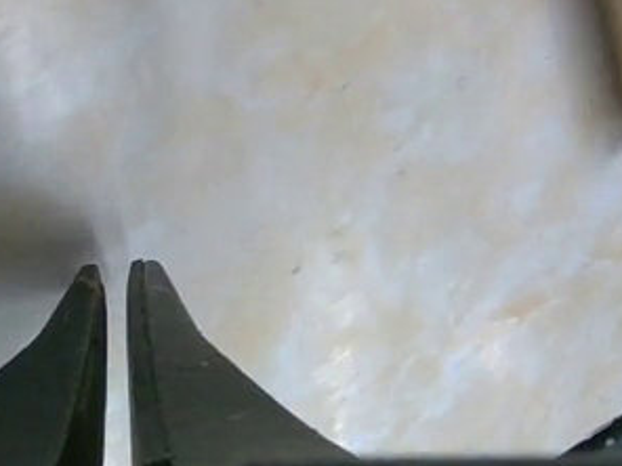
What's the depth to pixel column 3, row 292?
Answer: 0.141 m
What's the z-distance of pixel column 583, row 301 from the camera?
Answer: 0.267 m
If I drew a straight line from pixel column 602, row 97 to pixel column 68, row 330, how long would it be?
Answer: 0.165 m
